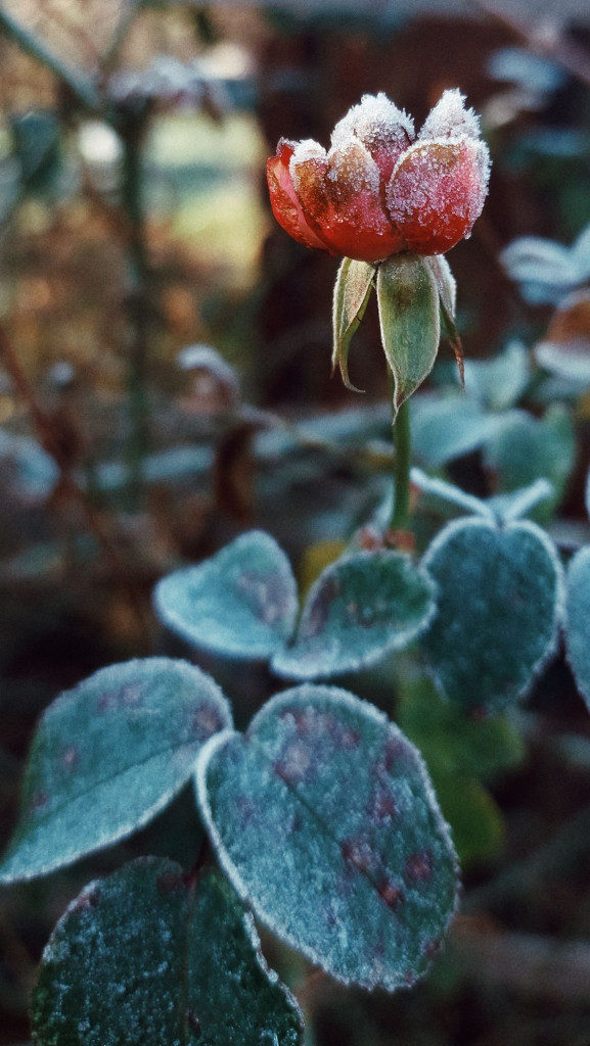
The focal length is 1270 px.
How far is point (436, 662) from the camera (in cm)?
23.2
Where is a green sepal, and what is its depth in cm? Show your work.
Position in the image: (409, 320)
Endpoints: (394, 417), (405, 253)
Size in the image = sqrt((405 - 394)**2 + (417 - 253)**2) = 164 px
Actual size ~ 2.6 cm
Depth = focal length * actual size / size in the image = 1270 * 2.6 / 164 = 20.1 cm
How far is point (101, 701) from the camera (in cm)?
23.0
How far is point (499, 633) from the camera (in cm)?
22.8
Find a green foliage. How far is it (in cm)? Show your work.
Position in the image: (333, 834)
Endpoints: (262, 708), (415, 978)
Size in the image = sqrt((415 - 262)**2 + (978 - 708)**2) = 310 px
Actual size ~ 5.0 cm
Depth = focal length * actual size / size in the image = 1270 * 5.0 / 310 = 20.5 cm
